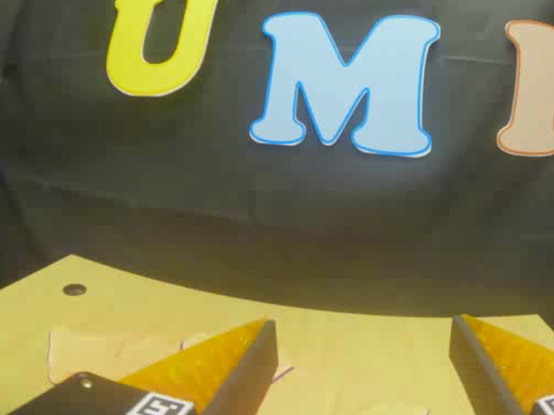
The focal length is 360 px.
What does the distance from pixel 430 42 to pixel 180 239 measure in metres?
0.525

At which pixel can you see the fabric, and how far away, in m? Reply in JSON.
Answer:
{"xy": [109, 351], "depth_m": 0.351}

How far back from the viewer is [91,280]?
518mm

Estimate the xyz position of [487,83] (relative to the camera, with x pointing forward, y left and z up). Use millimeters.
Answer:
(401, -291, 199)

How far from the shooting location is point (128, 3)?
50.9cm

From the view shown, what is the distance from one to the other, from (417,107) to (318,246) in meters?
0.271

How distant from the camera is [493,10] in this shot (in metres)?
0.365

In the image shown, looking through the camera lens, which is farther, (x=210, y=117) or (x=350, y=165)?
(x=210, y=117)

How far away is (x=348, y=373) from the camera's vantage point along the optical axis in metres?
0.357

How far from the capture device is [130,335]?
394mm

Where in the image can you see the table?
(9, 340)

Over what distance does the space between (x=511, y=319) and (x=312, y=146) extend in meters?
0.429

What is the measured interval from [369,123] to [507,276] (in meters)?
0.348

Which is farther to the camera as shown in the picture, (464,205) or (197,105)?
(197,105)

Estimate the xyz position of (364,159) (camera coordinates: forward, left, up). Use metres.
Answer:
(0.479, -0.122, 0.077)

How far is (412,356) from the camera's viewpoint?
1.243ft

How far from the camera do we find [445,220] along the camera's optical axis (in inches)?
18.31

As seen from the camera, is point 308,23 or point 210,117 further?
point 210,117

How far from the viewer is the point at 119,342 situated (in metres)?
0.369
